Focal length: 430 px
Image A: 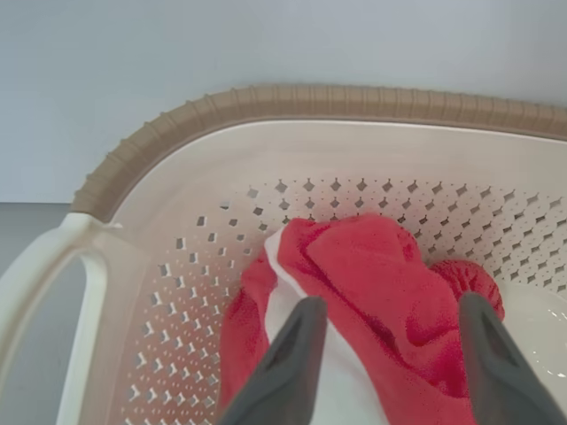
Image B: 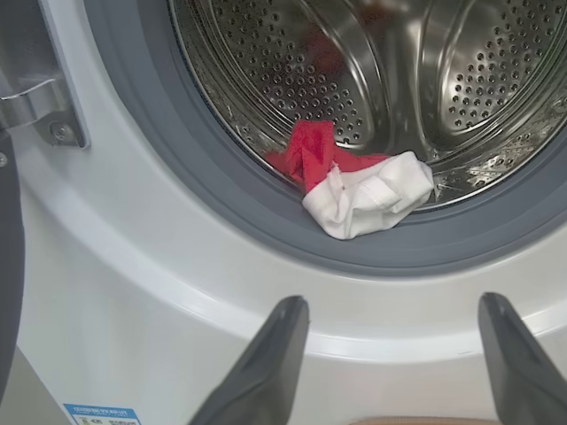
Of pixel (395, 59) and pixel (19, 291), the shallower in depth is pixel (19, 291).
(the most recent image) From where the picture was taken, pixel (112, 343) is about 381 mm away.
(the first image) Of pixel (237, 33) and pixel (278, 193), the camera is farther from pixel (278, 193).
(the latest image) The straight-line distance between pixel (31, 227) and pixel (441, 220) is 287 mm.
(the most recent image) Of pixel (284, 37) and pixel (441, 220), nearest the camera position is pixel (441, 220).
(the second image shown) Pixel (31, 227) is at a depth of 328 mm.
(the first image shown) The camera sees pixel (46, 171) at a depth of 272 mm.
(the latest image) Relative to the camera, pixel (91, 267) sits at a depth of 337 mm.
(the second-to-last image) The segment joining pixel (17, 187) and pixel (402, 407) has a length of 258 mm.
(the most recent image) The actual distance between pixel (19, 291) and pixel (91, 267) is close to 62 mm.
